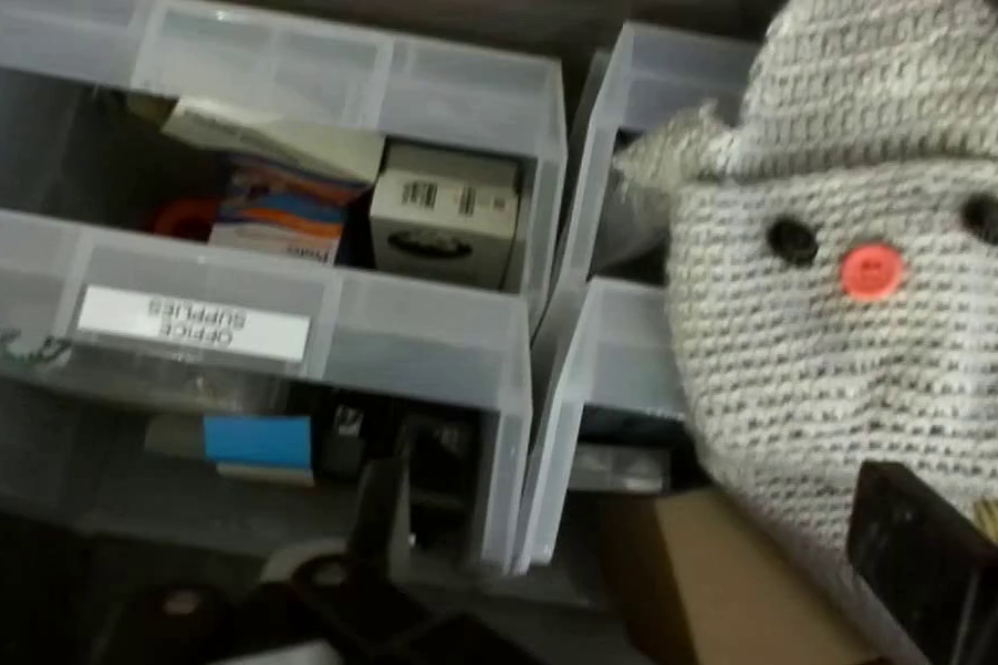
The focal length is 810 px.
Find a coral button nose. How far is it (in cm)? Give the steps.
Pixel: (873, 273)
Edges: (867, 244), (876, 300)
Span in the image = √((876 − 867)² + (300 − 244)²) = 57 px
True span ≈ 2.0 cm
Depth = focal length × true span / span in the image = 810 × 2.0 / 57 = 28.4 cm
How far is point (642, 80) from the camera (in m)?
0.331
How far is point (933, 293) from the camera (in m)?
0.273
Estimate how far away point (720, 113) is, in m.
0.314
